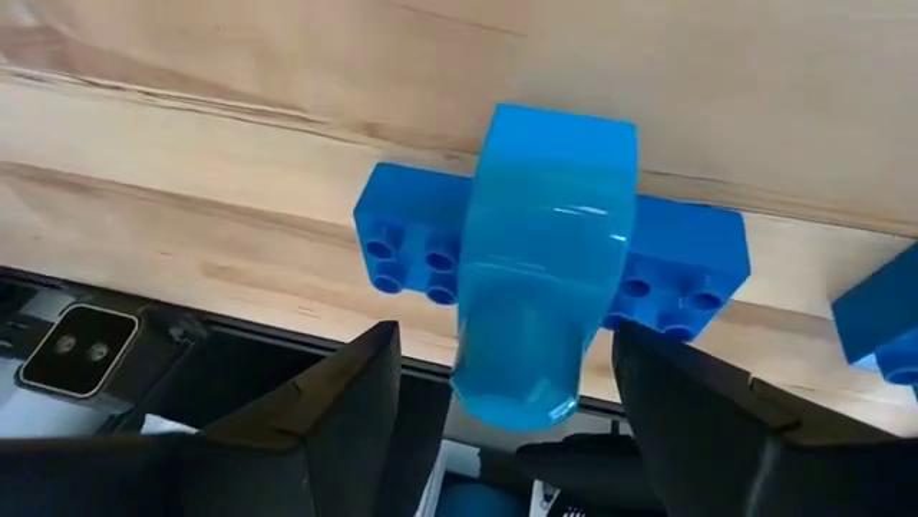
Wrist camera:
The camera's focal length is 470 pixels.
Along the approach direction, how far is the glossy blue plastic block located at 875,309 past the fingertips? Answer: 9mm
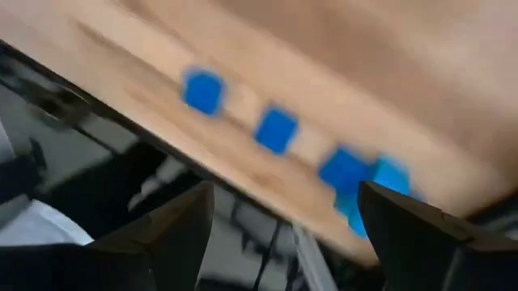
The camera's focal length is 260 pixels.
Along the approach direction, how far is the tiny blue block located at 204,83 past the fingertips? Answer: 154mm
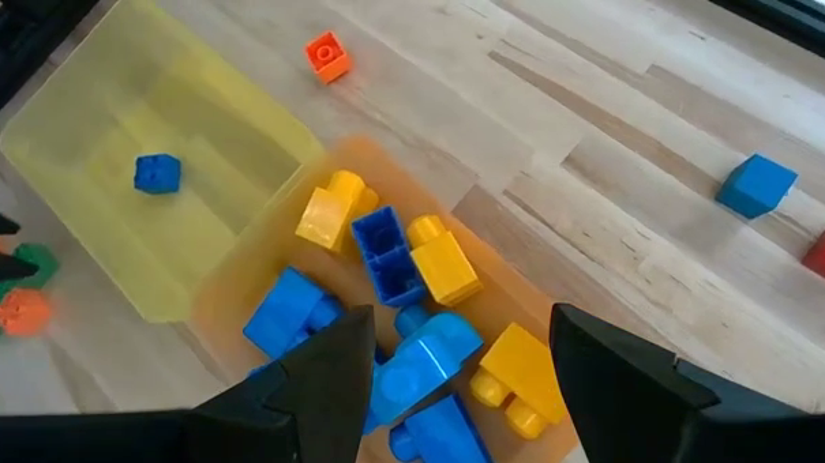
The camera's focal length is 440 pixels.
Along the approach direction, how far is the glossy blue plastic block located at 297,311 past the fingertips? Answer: 204mm
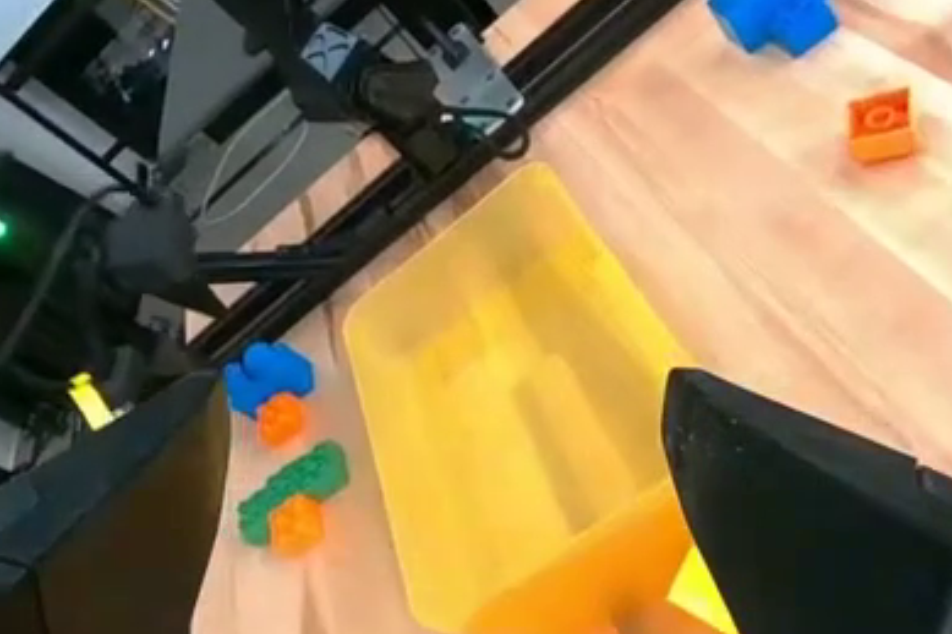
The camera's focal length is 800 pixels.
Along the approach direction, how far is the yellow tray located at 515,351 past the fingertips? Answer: 397mm
